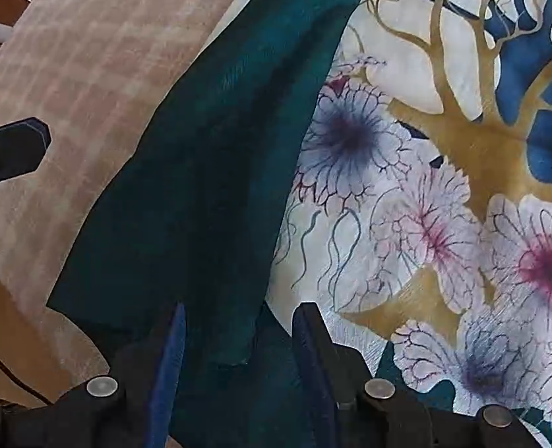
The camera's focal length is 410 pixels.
<question>what is distance of the point at 264,306 to the camera</question>
<answer>In camera coordinates, the point at 264,306 has a depth of 138 mm.</answer>
<question>Would you say the point at 270,81 is behind the point at 322,227, depth-wise, from the camera's view? Yes or no?</question>
<answer>Yes</answer>
<question>Need to know if the point at 231,10 is further from the camera than the point at 520,333. Yes or no?</question>
<answer>Yes</answer>
<question>Kindly provide the distance between the point at 520,333 and the point at 492,220.</question>
<answer>In the real scene, the point at 520,333 and the point at 492,220 are separated by 37 mm, point to point.</answer>
<question>If I'm looking through this camera, how far away is the point at 492,220?</question>
<answer>Measured from the camera, the point at 492,220 is 118 mm away.</answer>
<question>Let me know the depth of the point at 502,90.</question>
<answer>The distance from the camera to the point at 502,90 is 127 mm.</answer>
